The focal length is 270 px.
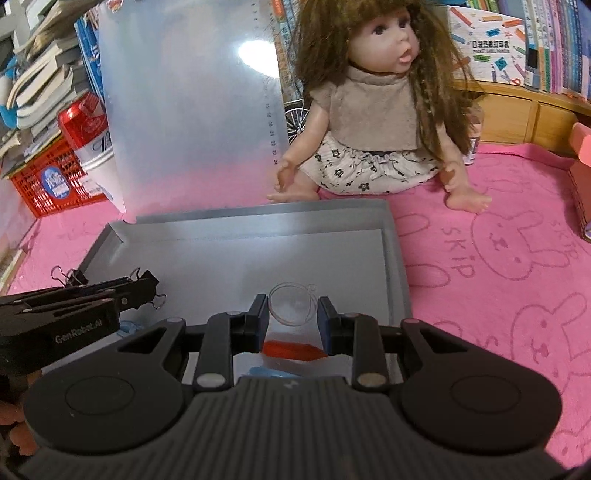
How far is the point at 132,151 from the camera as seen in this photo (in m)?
0.29

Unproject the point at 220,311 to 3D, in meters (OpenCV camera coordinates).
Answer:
(-0.054, 0.058, 0.199)

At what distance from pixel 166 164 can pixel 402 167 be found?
0.881ft

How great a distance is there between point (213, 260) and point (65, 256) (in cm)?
28.1

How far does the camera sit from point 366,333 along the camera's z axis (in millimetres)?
81

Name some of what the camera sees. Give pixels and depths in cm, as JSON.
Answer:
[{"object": "red can", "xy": [83, 124], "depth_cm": 24.4}, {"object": "brown-haired doll", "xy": [373, 111], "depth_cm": 22.9}]

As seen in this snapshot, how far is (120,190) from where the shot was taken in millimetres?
325

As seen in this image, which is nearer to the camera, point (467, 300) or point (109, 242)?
point (467, 300)

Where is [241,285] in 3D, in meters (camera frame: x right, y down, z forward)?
(-0.039, 0.040, 0.212)

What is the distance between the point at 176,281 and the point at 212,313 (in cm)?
5.4

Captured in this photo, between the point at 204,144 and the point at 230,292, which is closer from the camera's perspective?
the point at 230,292

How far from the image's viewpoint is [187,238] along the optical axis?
0.854 ft

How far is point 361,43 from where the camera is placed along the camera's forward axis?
0.17 metres

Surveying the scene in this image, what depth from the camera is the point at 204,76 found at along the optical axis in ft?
0.85

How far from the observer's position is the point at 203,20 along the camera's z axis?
0.754ft

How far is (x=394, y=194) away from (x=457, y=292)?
0.396 ft

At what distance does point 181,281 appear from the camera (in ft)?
0.74
